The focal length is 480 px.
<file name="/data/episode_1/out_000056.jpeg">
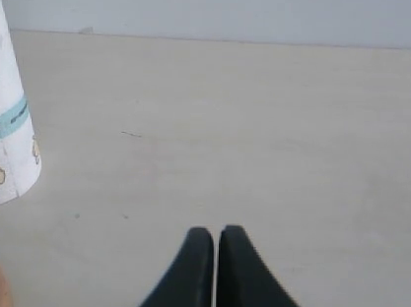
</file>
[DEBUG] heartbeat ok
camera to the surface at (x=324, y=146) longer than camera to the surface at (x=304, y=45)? nope
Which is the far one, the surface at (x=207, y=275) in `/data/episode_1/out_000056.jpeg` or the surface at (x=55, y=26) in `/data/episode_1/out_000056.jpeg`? the surface at (x=55, y=26) in `/data/episode_1/out_000056.jpeg`
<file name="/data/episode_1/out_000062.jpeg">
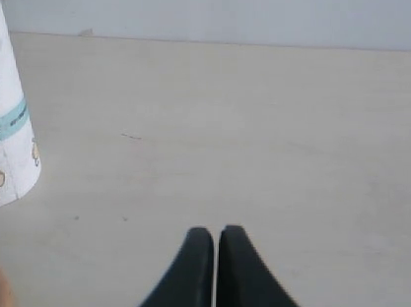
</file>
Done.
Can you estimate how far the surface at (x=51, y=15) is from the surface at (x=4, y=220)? 15.2 in
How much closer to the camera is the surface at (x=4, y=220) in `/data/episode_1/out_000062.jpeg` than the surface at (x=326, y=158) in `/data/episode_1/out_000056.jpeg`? 2.6 in
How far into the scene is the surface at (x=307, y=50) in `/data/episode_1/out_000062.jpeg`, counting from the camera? 26.7 in
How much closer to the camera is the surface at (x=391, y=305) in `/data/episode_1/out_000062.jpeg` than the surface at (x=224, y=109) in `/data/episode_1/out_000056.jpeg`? 8.0 in
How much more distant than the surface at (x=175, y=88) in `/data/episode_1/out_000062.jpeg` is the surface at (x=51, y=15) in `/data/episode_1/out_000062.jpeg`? 4.2 in
